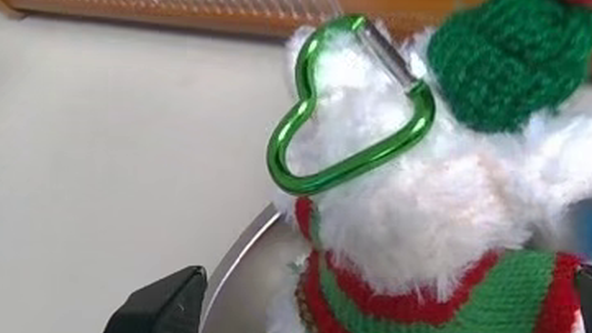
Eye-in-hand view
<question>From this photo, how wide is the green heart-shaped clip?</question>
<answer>Looks like 3.8 cm.</answer>
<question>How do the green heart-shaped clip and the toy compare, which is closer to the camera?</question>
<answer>The green heart-shaped clip sits closer.</answer>
